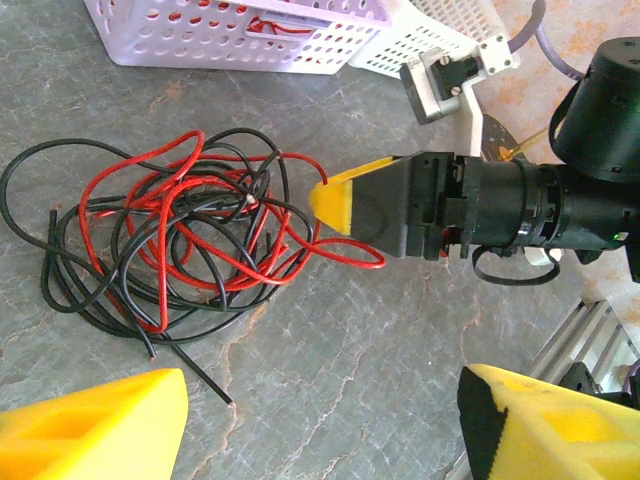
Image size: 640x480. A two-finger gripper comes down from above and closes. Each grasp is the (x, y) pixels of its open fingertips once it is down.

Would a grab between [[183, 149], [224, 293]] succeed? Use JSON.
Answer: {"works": true}

